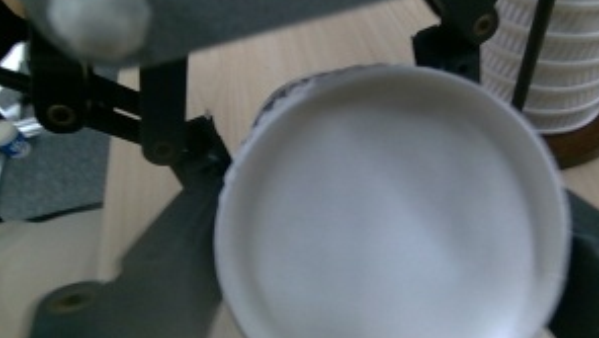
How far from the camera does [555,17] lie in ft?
0.596

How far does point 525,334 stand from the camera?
7.2 centimetres

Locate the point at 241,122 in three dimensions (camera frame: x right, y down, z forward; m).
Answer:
(-0.038, -0.031, 0.299)

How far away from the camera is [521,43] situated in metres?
0.198

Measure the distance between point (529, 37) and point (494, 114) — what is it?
0.140 metres

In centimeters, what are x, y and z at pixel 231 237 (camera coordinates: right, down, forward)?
(-1.1, 1.2, 7.5)

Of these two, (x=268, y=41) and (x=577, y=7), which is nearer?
(x=577, y=7)

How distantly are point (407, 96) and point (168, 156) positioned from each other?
0.053m

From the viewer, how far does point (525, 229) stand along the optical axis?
7.3 cm

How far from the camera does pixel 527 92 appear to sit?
0.204 meters

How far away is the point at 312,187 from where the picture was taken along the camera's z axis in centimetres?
7.5

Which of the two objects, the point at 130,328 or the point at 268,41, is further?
the point at 268,41

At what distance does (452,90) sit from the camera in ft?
0.226

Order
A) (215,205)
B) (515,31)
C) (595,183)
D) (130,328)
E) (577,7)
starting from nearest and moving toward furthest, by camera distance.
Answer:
(130,328), (215,205), (577,7), (515,31), (595,183)

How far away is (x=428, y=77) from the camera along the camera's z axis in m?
0.068

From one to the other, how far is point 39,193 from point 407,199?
54.93 inches

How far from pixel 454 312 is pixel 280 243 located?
3.3cm
